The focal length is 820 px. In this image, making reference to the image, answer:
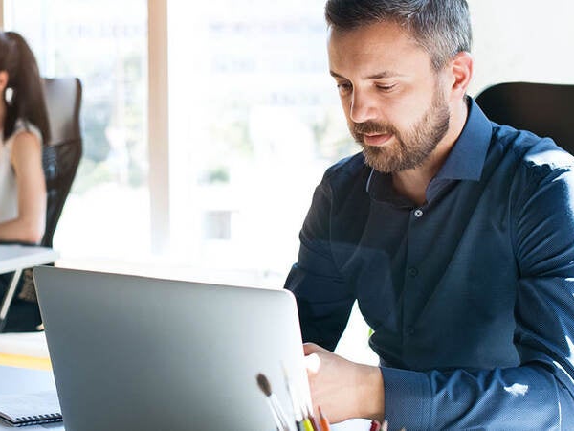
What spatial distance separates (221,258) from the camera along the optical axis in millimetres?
2800

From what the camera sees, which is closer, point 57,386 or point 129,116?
point 57,386

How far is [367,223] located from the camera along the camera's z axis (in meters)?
1.49

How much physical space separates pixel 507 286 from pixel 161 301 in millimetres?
659

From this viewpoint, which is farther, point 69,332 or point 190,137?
point 190,137

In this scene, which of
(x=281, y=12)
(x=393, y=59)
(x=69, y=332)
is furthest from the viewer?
(x=281, y=12)

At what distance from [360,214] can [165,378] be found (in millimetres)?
734

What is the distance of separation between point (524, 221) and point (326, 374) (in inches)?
18.1

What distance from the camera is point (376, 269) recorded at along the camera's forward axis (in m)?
1.48

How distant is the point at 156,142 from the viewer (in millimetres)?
2808

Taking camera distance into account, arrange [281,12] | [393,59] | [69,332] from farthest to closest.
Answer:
1. [281,12]
2. [393,59]
3. [69,332]

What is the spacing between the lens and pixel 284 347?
0.78 m

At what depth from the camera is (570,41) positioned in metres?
1.96

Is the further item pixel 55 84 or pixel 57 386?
pixel 55 84

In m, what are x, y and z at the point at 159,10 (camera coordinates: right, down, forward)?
(-0.42, -0.68, 2.73)

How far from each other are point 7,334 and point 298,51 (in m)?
1.44

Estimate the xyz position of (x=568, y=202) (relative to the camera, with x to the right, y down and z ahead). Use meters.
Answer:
(0.40, -0.02, 1.17)

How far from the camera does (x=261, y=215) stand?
2.70 meters

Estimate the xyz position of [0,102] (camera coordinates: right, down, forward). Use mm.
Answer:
(-959, -376, 2753)

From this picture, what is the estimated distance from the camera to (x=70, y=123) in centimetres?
276

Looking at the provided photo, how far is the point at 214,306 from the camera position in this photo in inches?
31.7

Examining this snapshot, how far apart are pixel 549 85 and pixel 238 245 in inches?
63.1

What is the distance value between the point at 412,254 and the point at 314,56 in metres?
1.33
